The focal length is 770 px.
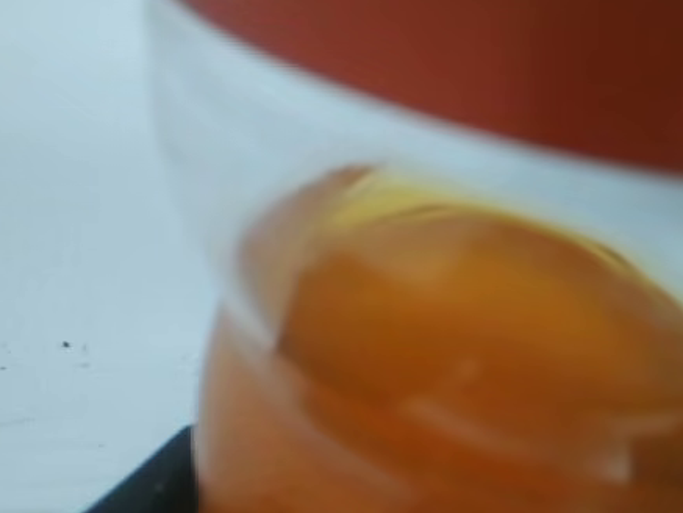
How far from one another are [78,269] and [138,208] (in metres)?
0.034

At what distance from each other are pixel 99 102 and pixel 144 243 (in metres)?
0.098

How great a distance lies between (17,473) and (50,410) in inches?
0.68

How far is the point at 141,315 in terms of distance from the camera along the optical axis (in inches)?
7.84

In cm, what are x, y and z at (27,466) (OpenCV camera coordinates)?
(-6.2, 4.2, 15.7)

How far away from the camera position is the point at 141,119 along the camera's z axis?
292 mm

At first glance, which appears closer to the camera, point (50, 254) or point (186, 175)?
point (50, 254)

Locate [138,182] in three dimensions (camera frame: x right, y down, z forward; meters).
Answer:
(-0.065, -0.024, 0.254)

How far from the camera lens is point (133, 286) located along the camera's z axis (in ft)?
0.685

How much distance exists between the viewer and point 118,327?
0.638ft

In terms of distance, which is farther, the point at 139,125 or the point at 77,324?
the point at 139,125

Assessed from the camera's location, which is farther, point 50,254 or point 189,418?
point 50,254

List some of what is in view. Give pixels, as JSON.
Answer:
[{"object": "bottle", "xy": [493, 446]}]

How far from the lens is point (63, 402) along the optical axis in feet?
0.564

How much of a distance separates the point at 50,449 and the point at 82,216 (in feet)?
0.301

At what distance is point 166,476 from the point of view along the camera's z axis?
9.6 centimetres

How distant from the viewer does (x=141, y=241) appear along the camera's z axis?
22.7 cm

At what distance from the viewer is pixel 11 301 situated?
19.9 centimetres
